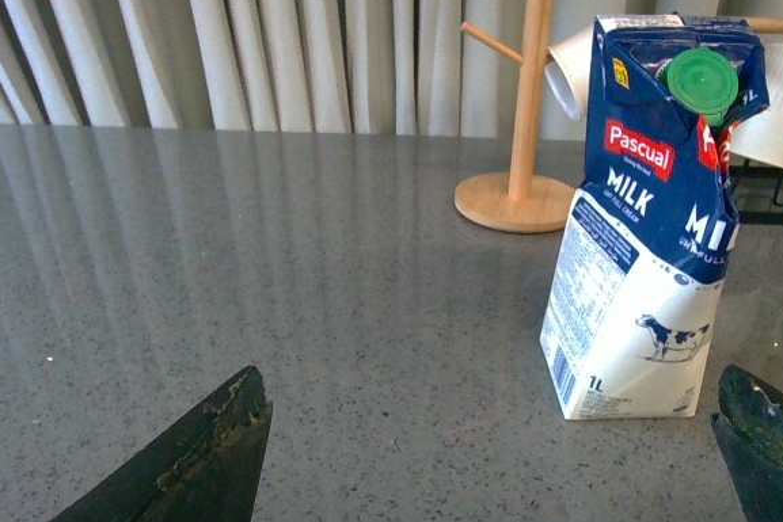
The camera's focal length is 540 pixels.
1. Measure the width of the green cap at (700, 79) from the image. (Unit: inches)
1.2 in
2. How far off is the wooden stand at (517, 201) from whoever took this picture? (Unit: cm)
53.2 cm
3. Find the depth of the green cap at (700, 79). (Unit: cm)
22.3 cm
